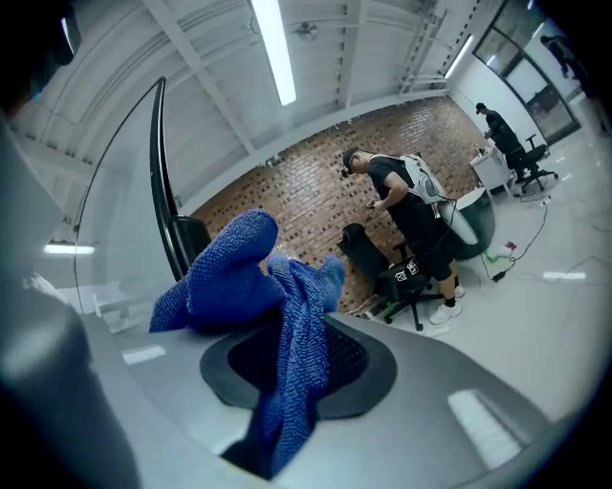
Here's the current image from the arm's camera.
The distance from the person @ (406,210) to point (249,171) is 1.80 m.
The distance of point (428,173) from point (359,183) is about 0.96 m.
As for the person @ (406,210) and point (182,137), the farther away is point (182,137).
Seen from the camera, point (284,118) lies at a depth of 1.61 m.
Of point (428,173) and point (261,168), the more distant from the viewpoint is point (261,168).
The range from the camera to point (359,183) is 1.59 m.
The actual distance between point (284,118) and point (174,174) is close to 1.65 m.
The picture puts point (174,174) at a depth of 1.48 m.
